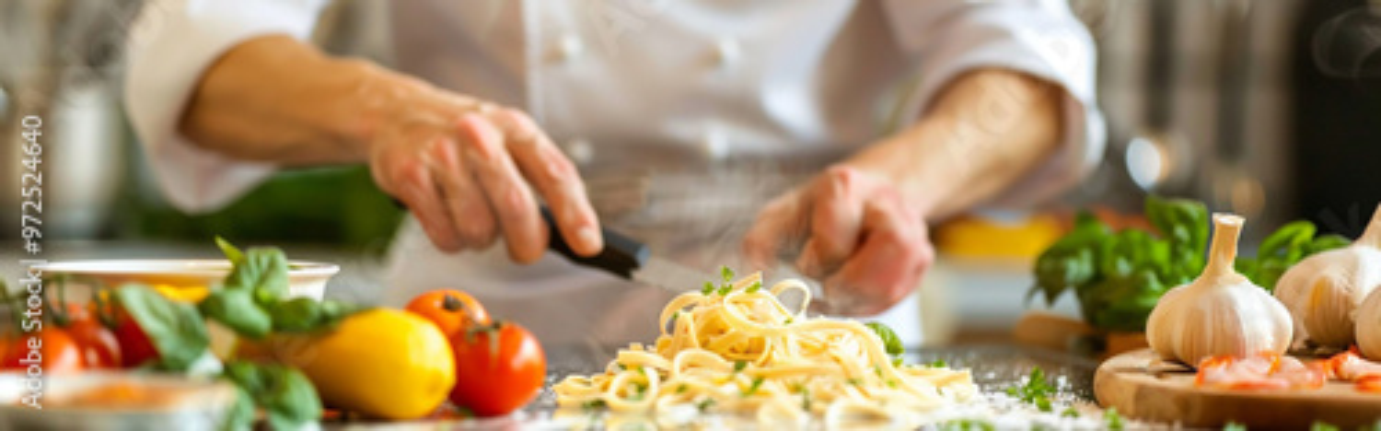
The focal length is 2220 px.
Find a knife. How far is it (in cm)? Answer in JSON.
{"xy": [625, 258], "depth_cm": 137.6}
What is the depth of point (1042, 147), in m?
1.630
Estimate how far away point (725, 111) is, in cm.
159.2
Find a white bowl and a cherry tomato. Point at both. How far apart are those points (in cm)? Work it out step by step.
White bowl: at (183, 274), depth ≈ 110.1 cm
Cherry tomato: at (495, 368), depth ≈ 109.0 cm
Gap across the image ≈ 16.2 cm
Depth gap = 110.1 - 109.0 = 1.1 cm
Total distance = sqrt(gap across the image^2 + depth gap^2) = sqrt(16.2^2 + 1.1^2) = 16.2 cm
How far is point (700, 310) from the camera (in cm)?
124.0
